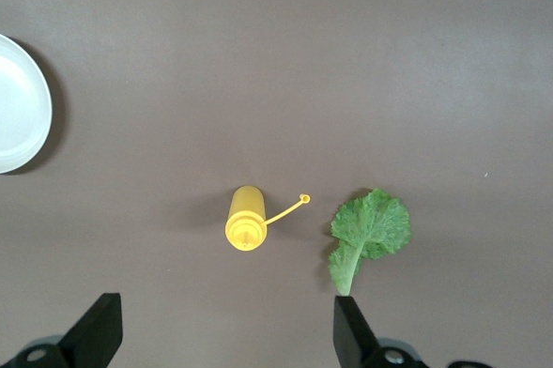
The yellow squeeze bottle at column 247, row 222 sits 240 millimetres from the gripper's fingertips.
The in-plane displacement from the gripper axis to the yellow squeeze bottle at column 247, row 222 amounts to 5 millimetres to the right and 24 millimetres down.
